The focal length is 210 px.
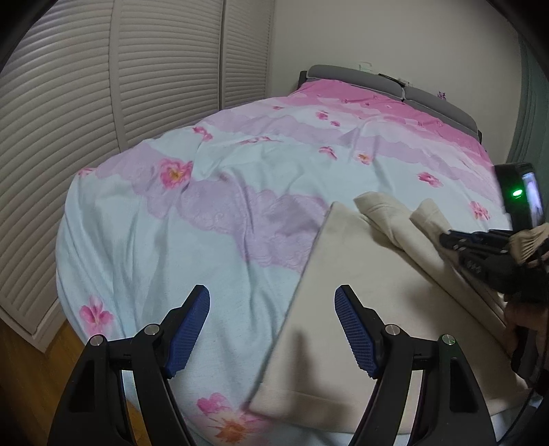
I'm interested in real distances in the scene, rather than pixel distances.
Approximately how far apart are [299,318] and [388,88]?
203.0cm

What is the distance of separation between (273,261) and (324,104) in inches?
39.22

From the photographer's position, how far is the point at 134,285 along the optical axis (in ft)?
0.57

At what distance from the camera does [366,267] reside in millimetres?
199

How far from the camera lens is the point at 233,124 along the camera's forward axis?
547mm

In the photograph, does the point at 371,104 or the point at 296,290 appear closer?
the point at 296,290

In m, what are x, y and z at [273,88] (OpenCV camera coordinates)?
(0.020, -1.578, 1.916)

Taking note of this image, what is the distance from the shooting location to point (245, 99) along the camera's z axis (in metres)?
1.63

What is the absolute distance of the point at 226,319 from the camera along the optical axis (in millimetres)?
157

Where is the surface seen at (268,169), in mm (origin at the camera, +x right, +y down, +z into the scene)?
(-5, -98, 317)

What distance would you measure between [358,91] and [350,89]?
0.06 metres

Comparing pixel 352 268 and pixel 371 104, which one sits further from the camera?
pixel 371 104

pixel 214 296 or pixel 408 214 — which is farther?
pixel 408 214

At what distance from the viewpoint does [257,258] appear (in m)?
0.21

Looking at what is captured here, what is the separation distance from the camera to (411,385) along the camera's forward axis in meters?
0.11

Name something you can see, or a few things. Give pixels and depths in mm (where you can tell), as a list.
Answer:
- grey padded headboard [343, 72]: 1395 mm
- floral bedspread [206, 223]: 224 mm
- plain wall [395, 34]
- wooden floor [27, 377]
- bed [395, 86]: 1308 mm

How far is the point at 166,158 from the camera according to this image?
1.014ft

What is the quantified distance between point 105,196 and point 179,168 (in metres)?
0.13
